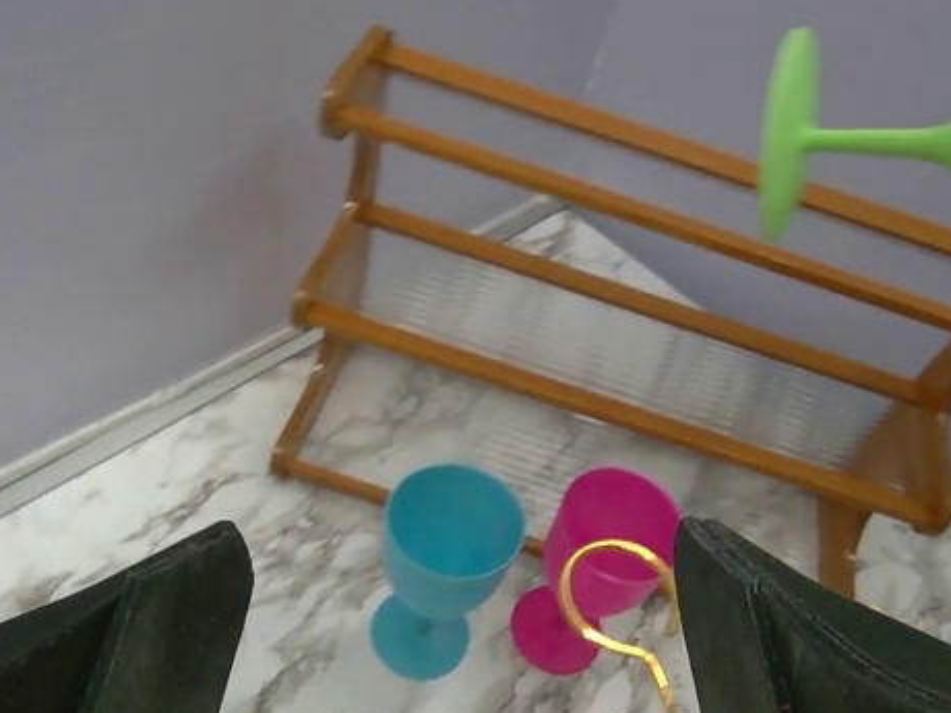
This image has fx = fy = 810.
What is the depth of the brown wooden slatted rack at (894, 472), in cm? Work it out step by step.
Actual span ≈ 49.0 cm
Edge pixels: (322, 249), (949, 460)
Span in pixels = √((949 - 322)² + (460 - 249)²) = 662 px
Distance = focal length · actual span / span in pixels = 810 · 49.0 / 662 = 60.0 cm
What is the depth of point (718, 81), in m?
0.828
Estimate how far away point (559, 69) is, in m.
0.853
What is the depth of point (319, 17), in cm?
57.7
